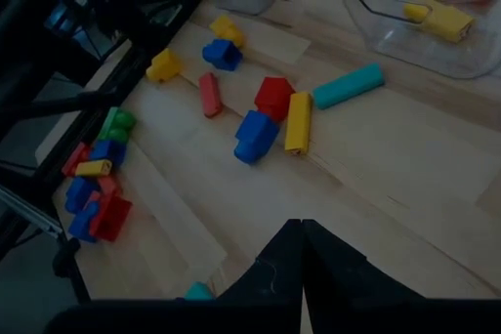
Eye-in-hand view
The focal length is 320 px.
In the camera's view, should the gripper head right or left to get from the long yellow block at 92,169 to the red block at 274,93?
Right.
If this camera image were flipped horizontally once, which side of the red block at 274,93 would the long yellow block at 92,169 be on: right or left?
Right.
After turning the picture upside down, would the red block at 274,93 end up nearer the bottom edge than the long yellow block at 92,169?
Yes.
